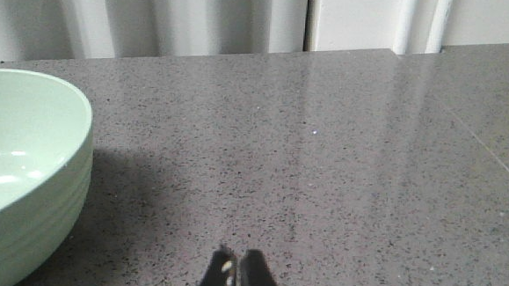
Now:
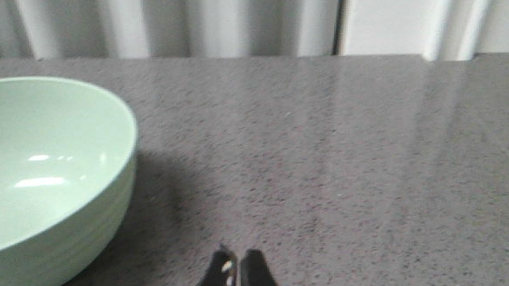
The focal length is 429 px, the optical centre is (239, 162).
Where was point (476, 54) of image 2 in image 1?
[442, 47]
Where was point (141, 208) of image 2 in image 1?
[104, 205]
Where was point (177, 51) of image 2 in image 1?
[145, 51]
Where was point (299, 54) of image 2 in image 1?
[269, 50]
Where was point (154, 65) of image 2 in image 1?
[121, 64]
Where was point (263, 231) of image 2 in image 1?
[232, 224]
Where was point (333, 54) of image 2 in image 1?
[303, 50]
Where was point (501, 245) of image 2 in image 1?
[475, 227]
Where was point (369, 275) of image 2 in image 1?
[342, 262]
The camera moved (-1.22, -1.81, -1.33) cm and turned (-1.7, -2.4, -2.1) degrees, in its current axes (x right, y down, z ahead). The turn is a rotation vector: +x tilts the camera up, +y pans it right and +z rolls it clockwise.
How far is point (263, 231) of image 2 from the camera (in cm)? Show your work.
Match in image 1: (232, 224)
Lens distortion: small
Without the rotation = (232, 224) rotated by (1.7, 2.4, 2.1) degrees = (248, 211)
Disparity in y = 211 − 231 = -20 px
Pixels from centre = 211 − 162 = 49 px
Depth = (focal length × move down − pixels from centre × move ahead) ÷ disparity = (429 × (-1.81) − 49 × (-1.33)) ÷ (-20) = (-776.49 − (-65.17)) ÷ (-20) = -711.32 ÷ (-20) = 35.6 cm
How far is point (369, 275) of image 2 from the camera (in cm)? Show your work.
Match in image 1: (342, 262)
Lens distortion: small
Without the rotation = (342, 262) rotated by (1.7, 2.4, 2.1) degrees = (357, 254)
Disparity in y = 254 − 275 = -21 px
Pixels from centre = 254 − 162 = 92 px
Depth = (focal length × move down − pixels from centre × move ahead) ÷ disparity = (429 × (-1.81) − 92 × (-1.33)) ÷ (-21) = (-776.49 − (-122.36)) ÷ (-21) = -654.13 ÷ (-21) = 31.1 cm
